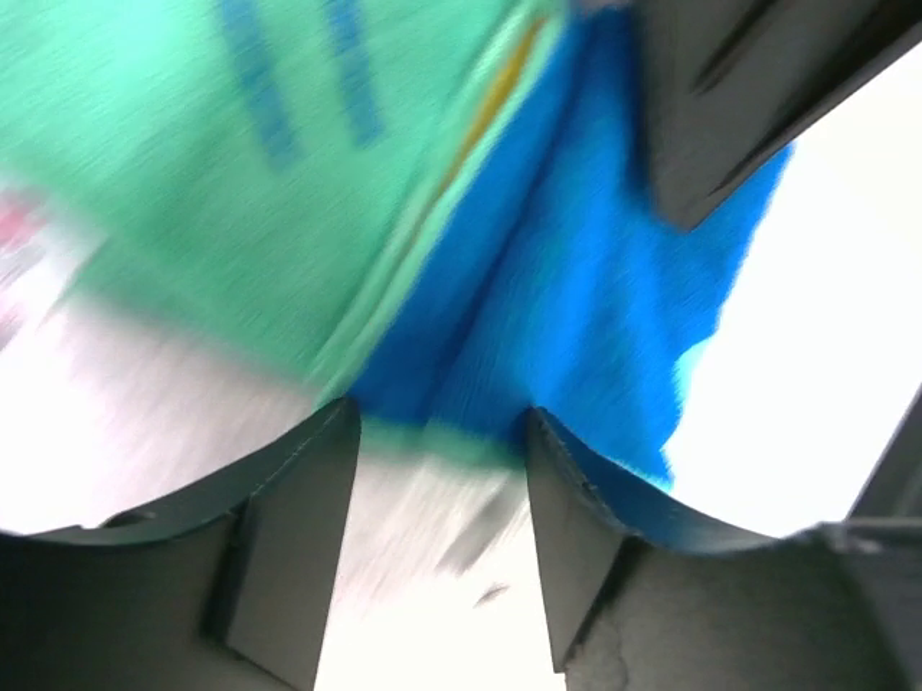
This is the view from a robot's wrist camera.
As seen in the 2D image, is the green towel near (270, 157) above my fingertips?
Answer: yes
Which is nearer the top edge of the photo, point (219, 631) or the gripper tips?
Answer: the gripper tips
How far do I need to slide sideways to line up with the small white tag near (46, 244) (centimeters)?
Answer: left 8.5 cm
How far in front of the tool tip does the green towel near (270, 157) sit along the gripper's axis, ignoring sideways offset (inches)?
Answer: 1.5 in
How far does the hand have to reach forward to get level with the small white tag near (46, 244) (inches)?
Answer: 0.5 in
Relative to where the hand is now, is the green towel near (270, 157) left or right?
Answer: left
